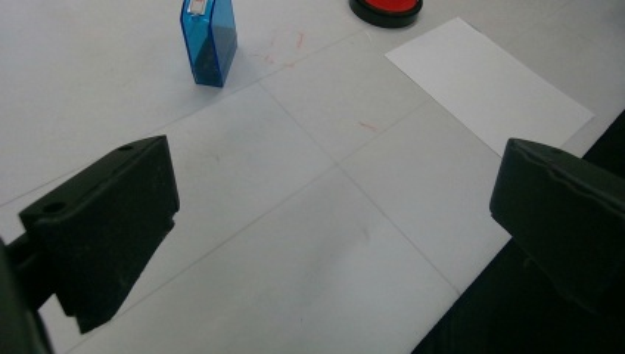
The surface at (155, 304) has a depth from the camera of 161 millimetres.
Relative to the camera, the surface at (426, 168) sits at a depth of 221 millimetres.
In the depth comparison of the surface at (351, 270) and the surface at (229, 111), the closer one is the surface at (351, 270).
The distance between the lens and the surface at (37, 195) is 181 millimetres.
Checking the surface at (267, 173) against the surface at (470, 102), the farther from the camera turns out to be the surface at (470, 102).
